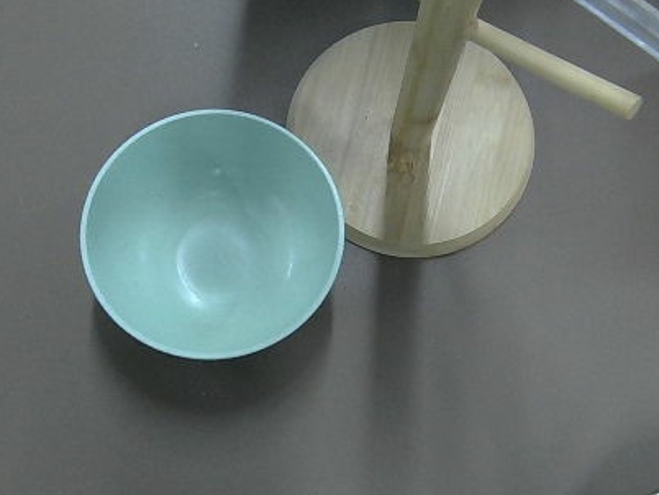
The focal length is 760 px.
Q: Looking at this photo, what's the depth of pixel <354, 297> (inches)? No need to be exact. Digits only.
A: 17
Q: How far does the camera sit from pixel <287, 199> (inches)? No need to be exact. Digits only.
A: 17
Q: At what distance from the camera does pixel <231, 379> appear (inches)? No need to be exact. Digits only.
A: 17
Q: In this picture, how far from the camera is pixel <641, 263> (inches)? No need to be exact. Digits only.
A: 18
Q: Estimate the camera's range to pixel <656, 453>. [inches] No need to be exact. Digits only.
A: 17
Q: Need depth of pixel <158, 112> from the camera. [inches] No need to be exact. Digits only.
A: 19
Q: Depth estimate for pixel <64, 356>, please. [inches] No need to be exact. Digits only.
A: 17
